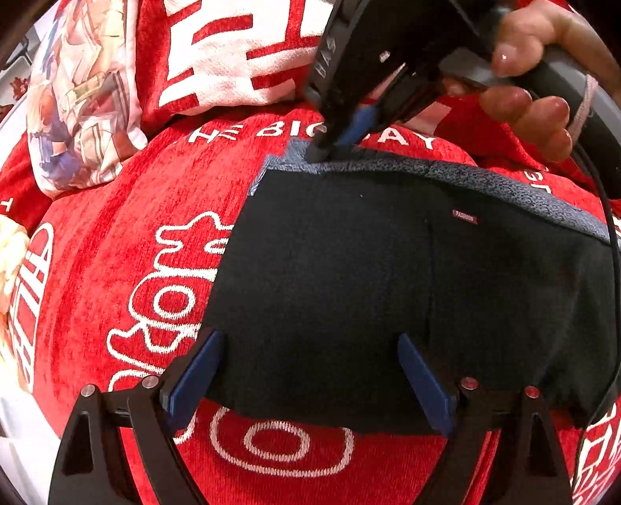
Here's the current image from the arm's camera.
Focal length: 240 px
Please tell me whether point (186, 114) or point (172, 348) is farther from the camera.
point (186, 114)

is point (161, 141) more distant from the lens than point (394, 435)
yep

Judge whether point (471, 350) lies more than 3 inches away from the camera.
yep

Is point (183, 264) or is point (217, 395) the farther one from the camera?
point (183, 264)

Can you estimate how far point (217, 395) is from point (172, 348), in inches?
1.7

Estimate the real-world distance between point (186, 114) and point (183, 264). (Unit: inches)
7.9

